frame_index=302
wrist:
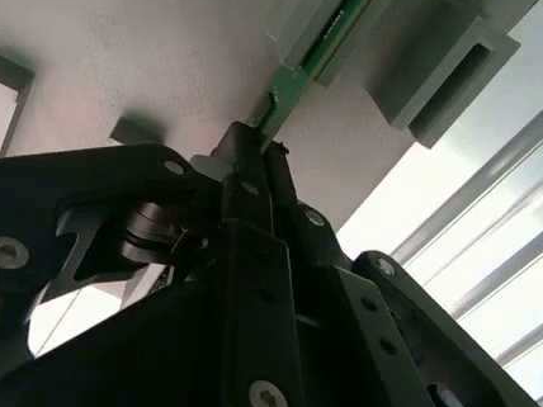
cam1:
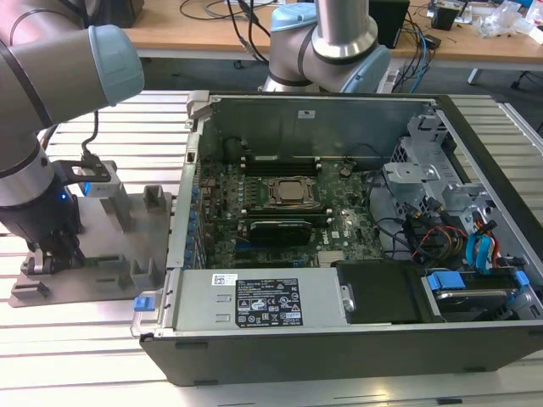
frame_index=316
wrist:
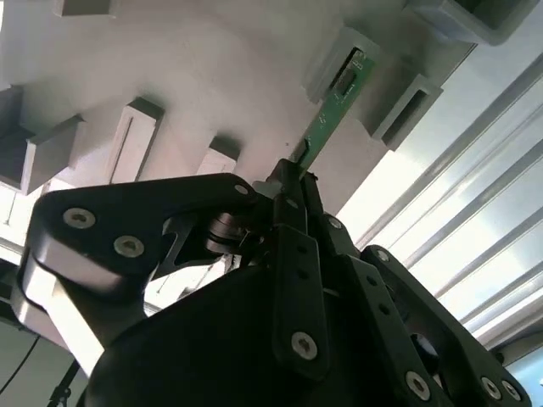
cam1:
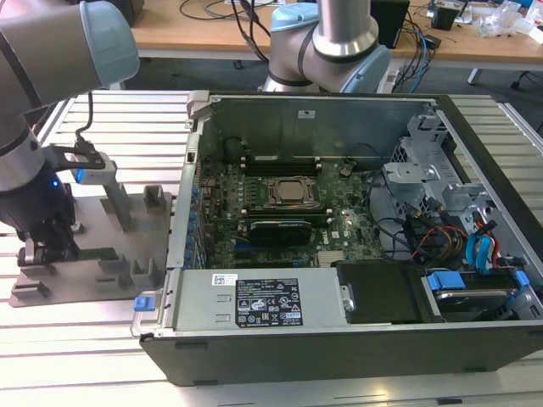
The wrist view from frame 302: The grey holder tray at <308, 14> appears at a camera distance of 13 cm.
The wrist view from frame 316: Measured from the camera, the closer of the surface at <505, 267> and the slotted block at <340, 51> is the slotted block at <340, 51>.
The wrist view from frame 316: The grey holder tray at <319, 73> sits 16 cm from the camera.
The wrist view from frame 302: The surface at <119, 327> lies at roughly 7 cm from the camera.
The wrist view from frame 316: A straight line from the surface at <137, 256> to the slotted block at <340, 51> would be 12 cm long.
